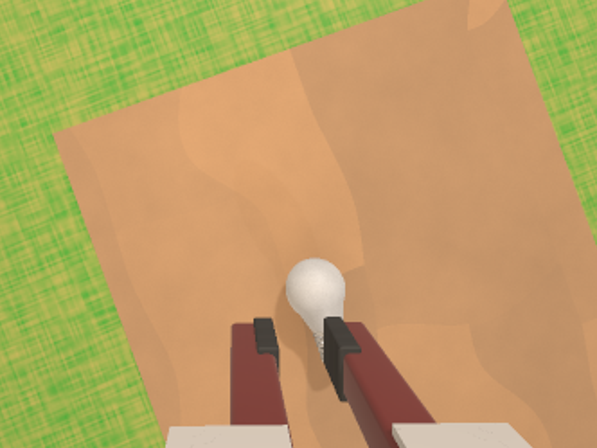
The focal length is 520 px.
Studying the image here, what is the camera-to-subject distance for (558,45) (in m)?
0.289

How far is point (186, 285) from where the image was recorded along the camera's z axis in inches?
10.83

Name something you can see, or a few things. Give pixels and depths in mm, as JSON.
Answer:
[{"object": "bulb", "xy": [315, 294], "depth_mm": 255}]

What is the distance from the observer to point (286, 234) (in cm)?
28.0

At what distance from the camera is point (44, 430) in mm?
275

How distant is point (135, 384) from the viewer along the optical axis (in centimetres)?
27.9

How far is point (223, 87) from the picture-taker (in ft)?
0.865

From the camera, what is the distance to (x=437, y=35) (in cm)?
27.7

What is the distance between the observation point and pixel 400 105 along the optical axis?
0.917 feet
